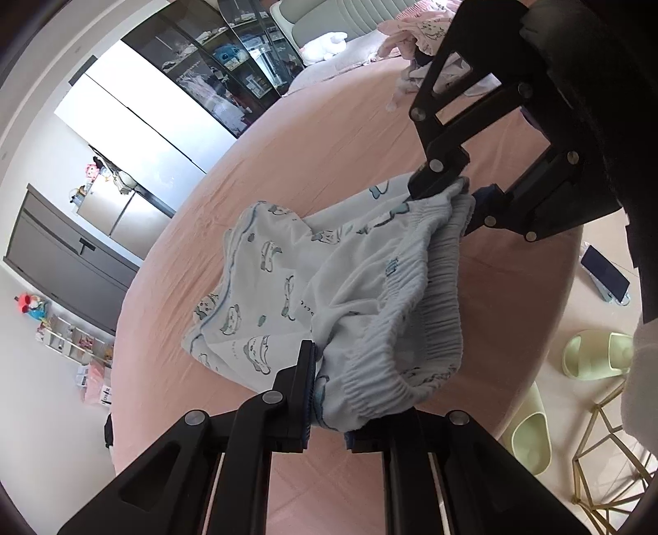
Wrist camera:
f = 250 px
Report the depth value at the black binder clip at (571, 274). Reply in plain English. I don't see any black binder clip in this image.
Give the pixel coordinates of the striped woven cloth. There isn't a striped woven cloth in this view.
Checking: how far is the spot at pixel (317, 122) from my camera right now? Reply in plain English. Around 0.554m.
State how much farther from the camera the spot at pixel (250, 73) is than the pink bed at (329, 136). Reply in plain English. It's 1.010m deeper.
